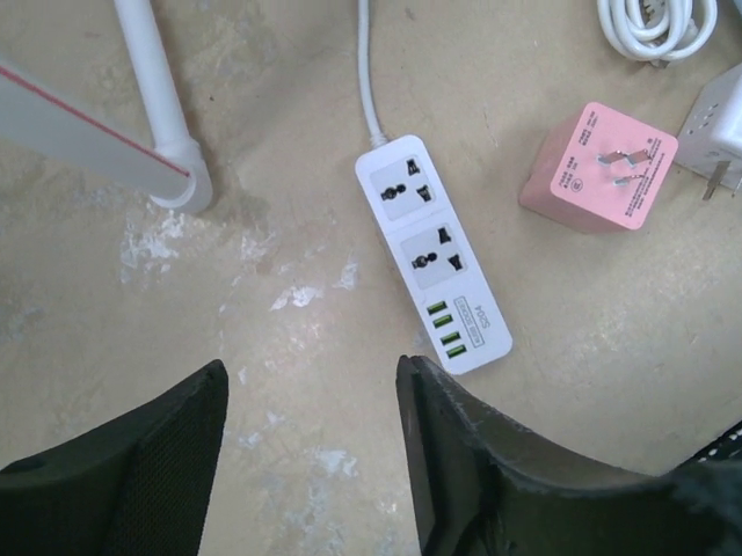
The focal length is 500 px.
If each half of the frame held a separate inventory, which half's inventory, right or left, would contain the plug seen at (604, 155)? right
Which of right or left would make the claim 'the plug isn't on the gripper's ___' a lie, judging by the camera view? right
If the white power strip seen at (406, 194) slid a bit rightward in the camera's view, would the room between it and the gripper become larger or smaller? larger
